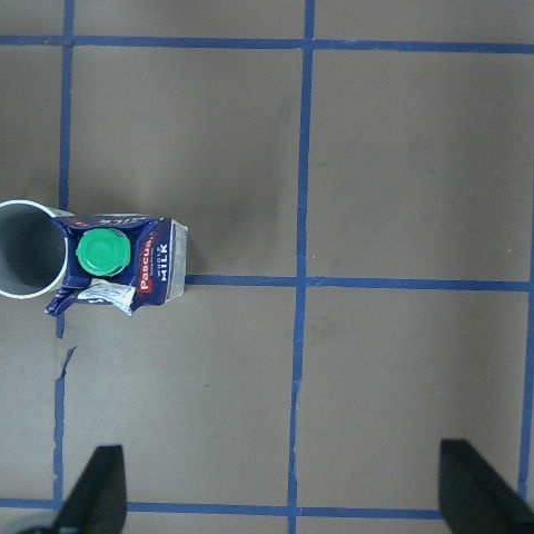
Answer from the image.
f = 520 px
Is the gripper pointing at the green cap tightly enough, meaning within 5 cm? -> no
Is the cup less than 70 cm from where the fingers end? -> yes
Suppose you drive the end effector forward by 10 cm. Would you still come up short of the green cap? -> yes
